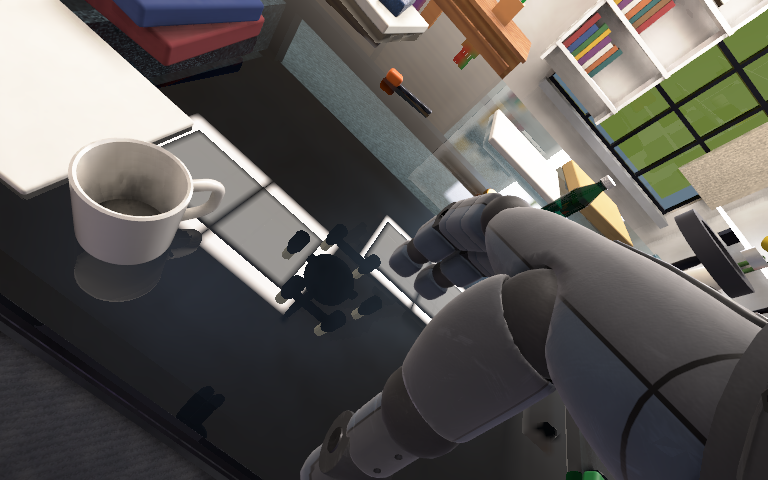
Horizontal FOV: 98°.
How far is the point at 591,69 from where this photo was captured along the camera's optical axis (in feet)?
9.38

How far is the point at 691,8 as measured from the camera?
8.323ft

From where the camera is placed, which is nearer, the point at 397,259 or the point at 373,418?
the point at 373,418

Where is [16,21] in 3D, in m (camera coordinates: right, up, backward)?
(-0.364, 0.217, -0.331)

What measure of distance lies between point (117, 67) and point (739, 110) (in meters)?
4.66

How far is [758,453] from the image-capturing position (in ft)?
0.10

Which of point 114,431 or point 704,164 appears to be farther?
point 704,164

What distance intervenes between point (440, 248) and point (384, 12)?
97.3 centimetres

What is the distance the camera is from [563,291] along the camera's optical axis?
0.205 feet

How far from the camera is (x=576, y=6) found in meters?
2.93

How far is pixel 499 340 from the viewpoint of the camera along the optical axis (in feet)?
0.22

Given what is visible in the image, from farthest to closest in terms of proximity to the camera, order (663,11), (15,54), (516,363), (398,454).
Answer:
(663,11), (15,54), (398,454), (516,363)

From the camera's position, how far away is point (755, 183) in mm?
3148

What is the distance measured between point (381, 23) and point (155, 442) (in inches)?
46.97

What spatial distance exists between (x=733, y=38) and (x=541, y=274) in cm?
444.4

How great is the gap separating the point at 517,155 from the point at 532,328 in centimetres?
109.0

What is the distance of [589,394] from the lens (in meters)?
0.05

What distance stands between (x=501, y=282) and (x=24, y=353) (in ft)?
3.55

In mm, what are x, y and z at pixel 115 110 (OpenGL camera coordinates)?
(-281, 135, -349)

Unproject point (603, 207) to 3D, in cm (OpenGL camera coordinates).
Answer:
(85.3, 12.6, -129.8)

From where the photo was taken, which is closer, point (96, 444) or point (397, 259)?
point (397, 259)

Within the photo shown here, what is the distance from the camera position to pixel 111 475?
28.77 inches

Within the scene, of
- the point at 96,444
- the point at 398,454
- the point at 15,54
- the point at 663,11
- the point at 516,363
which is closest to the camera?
the point at 516,363
